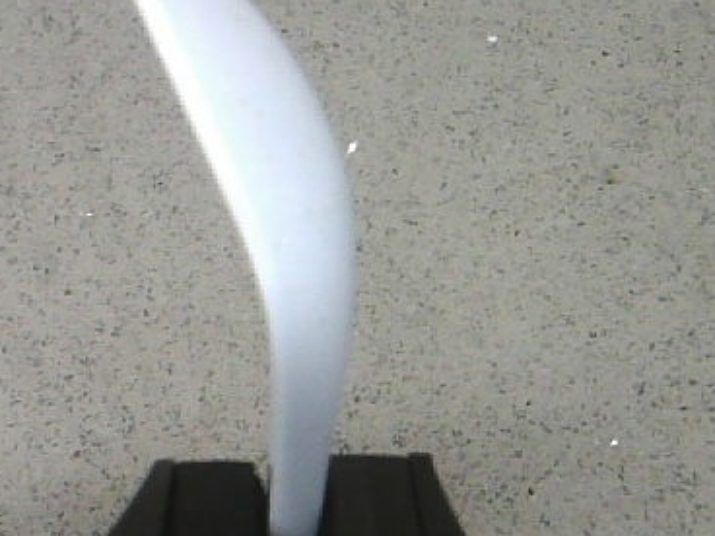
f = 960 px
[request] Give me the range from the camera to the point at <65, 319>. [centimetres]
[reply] 37.1
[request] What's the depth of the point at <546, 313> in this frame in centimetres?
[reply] 38.0
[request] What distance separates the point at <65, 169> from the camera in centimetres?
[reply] 40.3
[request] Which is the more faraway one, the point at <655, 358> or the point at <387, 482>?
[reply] point at <655, 358>
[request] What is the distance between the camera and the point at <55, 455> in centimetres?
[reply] 34.6
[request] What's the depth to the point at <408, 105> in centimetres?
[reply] 42.5
